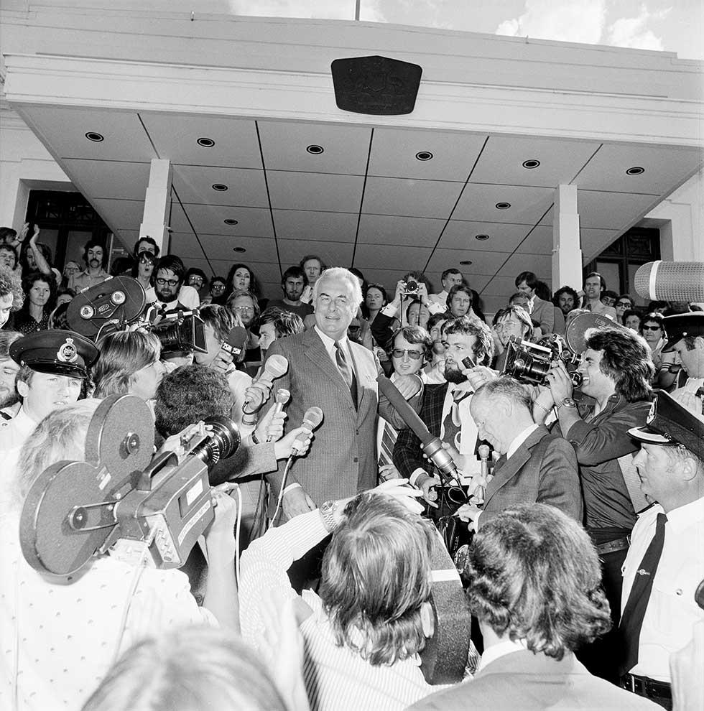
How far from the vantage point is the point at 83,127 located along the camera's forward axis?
530 centimetres

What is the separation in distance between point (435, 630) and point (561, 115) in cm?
495

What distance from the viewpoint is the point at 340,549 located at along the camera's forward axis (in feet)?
3.86

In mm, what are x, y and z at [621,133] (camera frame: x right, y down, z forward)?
(2145, -1767, 5211)

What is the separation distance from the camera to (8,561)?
3.50 feet

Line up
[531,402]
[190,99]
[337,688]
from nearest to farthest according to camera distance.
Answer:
[337,688] < [531,402] < [190,99]

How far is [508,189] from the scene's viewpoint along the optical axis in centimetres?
608

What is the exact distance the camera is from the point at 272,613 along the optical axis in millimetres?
869

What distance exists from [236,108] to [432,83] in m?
1.57

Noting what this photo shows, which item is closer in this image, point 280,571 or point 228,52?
point 280,571

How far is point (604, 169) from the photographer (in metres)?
5.64

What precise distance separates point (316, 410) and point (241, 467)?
12.5 inches

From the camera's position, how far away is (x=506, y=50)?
5.59 meters

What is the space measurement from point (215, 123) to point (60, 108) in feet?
3.87

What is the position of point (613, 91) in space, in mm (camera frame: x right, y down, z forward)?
(2116, -2139, 5297)

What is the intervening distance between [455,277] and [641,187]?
6.38 ft

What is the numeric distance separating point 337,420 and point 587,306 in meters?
4.10

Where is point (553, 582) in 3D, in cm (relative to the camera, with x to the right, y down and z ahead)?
(35, 39, 114)

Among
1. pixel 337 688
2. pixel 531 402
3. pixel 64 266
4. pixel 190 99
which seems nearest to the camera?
pixel 337 688

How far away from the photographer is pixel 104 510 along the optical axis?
3.17ft

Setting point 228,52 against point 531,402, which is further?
point 228,52

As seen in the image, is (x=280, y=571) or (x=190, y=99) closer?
(x=280, y=571)

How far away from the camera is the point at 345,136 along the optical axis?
5340 millimetres
